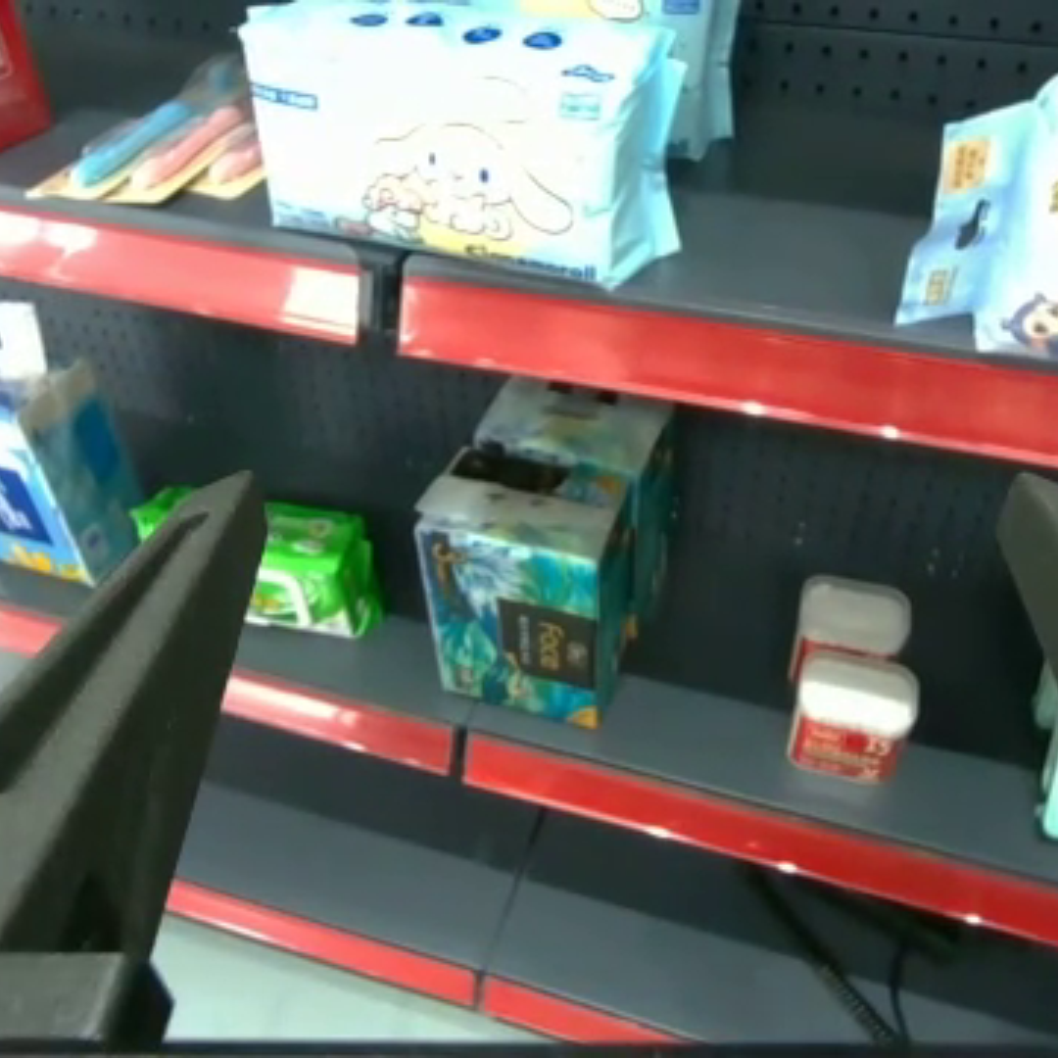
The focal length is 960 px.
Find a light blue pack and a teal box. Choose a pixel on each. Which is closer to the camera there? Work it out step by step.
Light blue pack: at (465, 127), depth ≈ 44.4 cm
Teal box: at (518, 545), depth ≈ 64.3 cm
Compare the depths: 44.4 < 64.3
Closer: light blue pack
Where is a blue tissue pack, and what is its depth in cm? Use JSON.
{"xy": [16, 439], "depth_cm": 73.8}
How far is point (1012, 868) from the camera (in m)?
0.68
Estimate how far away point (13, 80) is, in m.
0.59
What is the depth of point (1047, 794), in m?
0.70
